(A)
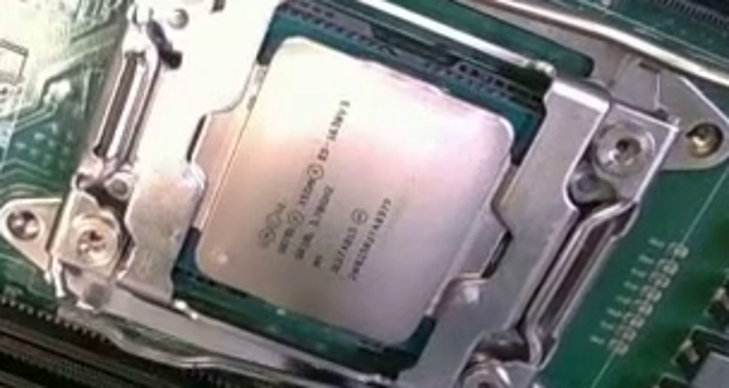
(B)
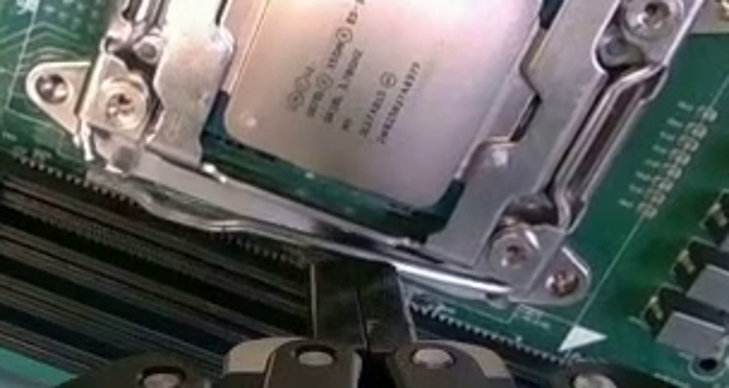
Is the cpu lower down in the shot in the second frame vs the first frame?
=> no
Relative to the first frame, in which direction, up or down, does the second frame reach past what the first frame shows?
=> down
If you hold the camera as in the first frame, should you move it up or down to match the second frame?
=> down
